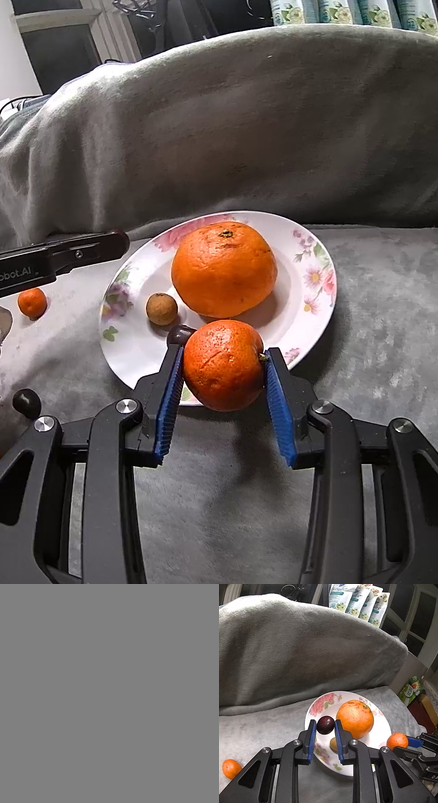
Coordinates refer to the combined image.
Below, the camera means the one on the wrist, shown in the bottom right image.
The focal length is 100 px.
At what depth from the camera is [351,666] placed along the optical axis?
23.1 centimetres

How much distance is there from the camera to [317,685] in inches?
9.20

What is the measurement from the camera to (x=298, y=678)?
0.604ft

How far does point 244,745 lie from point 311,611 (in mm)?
239

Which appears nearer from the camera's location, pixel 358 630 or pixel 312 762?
pixel 312 762

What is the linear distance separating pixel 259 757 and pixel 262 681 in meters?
0.133

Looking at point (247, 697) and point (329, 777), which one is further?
point (247, 697)

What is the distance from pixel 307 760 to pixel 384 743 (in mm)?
173

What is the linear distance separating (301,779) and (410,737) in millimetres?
200

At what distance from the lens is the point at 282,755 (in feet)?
0.199

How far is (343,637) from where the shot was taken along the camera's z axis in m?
0.166

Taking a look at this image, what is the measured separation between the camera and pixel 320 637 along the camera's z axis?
14.6cm

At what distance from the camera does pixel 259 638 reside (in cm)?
10.5

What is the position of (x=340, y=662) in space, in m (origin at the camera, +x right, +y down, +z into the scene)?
(0.025, -0.064, 0.205)

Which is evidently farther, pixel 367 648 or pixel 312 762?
pixel 367 648

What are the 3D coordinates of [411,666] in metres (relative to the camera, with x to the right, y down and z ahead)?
(0.481, -0.159, 0.435)

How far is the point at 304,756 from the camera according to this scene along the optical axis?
0.066 metres
